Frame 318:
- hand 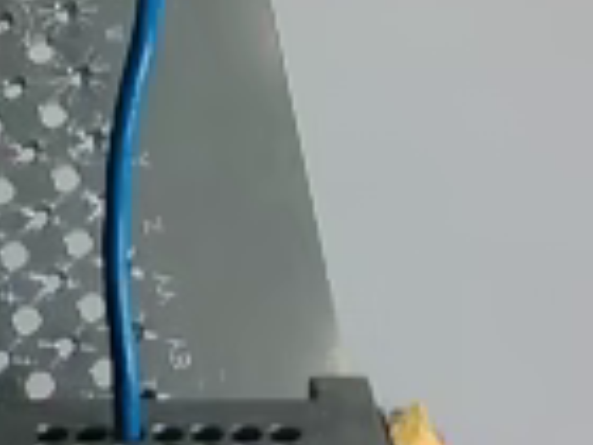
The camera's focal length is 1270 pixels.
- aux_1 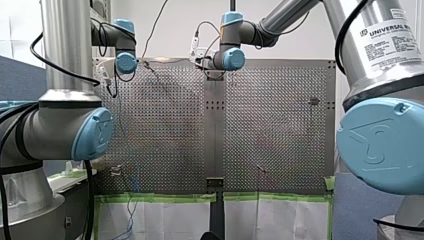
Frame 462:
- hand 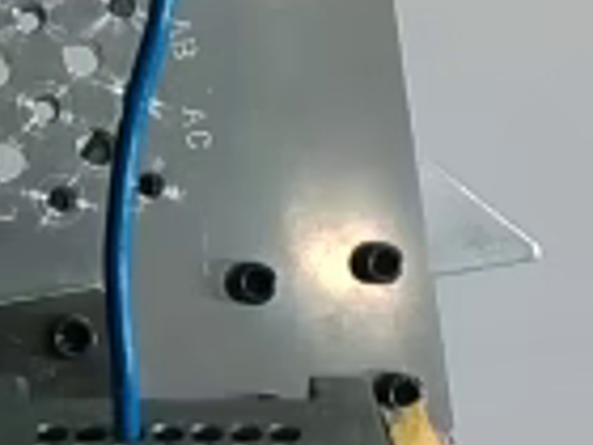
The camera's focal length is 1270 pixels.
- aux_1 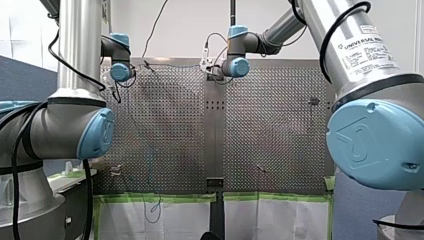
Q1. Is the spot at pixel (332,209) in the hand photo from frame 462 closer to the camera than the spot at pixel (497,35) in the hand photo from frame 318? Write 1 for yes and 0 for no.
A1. 1

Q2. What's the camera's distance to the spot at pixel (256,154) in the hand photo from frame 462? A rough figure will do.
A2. 29 cm

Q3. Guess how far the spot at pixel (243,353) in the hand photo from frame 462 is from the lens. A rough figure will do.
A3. 29 cm

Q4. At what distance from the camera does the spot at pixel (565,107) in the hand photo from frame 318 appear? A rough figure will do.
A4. 42 cm

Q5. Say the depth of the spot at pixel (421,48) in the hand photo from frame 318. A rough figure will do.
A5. 41 cm

